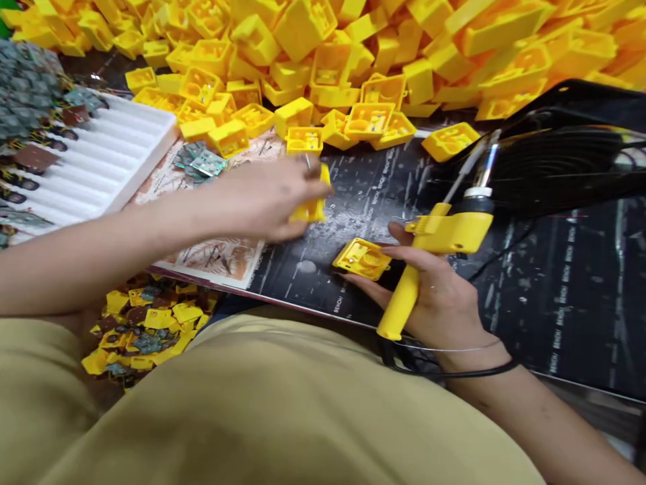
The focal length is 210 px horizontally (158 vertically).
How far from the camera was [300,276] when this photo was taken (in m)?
0.250

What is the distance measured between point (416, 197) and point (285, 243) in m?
0.174

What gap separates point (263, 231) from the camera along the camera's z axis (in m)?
0.155

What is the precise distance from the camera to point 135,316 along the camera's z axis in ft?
1.110

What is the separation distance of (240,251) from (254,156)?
175 mm

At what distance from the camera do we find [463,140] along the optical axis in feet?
1.013

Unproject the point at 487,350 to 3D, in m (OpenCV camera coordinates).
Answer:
(0.129, 0.118, 0.225)

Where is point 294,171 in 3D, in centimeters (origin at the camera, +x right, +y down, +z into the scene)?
(-2.2, -7.1, 16.3)

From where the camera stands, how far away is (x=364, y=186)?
295 mm

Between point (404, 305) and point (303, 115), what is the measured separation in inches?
12.01

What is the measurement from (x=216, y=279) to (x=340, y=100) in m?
0.313

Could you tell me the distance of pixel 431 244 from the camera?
0.633 ft

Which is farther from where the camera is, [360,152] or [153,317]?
[153,317]

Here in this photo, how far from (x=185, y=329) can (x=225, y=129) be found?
47.4cm

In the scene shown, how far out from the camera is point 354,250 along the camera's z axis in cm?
24.5

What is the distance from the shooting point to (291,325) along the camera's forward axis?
0.954 ft

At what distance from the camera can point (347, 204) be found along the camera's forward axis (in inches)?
11.21

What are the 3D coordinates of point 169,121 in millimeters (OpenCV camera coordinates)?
(-203, -219, 242)

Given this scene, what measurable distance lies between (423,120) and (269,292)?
35.5cm
